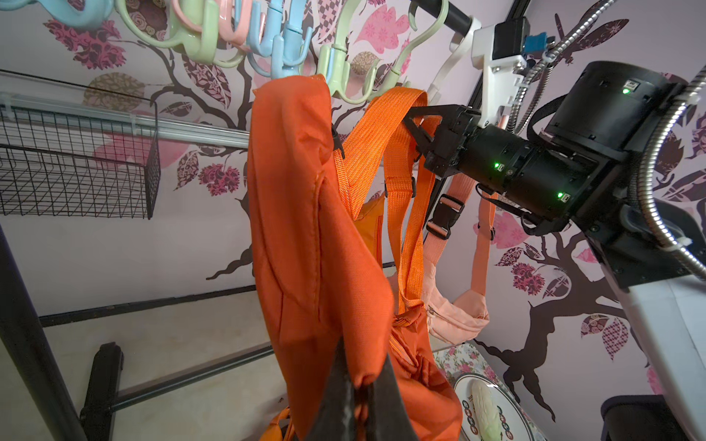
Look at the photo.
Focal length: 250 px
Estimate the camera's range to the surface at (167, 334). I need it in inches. Estimated at 21.8 inches.
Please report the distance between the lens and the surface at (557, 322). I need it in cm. About 66.7 centimeters.
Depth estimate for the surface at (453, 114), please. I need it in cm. Approximately 26.5 centimeters.
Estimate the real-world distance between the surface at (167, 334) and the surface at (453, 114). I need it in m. About 0.699 meters.
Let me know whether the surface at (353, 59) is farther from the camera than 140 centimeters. Nope
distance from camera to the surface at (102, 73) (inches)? Its depth is about 15.6 inches.
